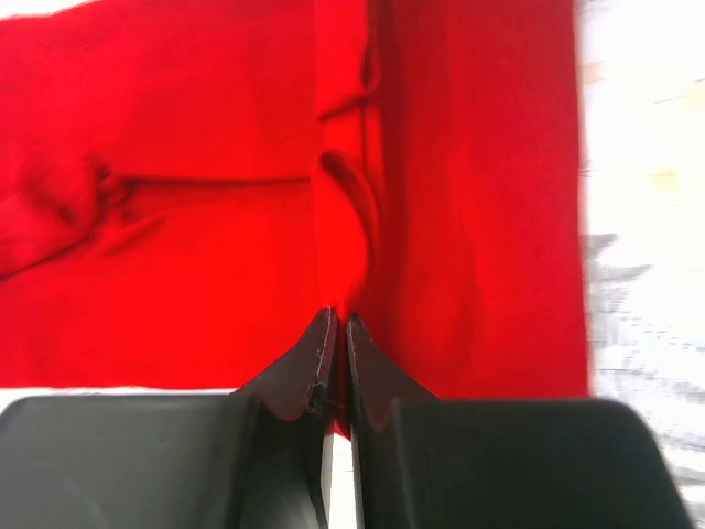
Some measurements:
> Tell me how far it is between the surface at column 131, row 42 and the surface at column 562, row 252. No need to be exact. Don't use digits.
ten inches
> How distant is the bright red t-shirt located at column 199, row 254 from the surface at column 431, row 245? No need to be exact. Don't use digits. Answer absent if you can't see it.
five inches
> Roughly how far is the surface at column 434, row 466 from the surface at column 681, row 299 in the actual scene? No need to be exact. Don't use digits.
eight inches
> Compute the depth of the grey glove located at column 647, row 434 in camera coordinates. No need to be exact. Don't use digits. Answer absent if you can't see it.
absent
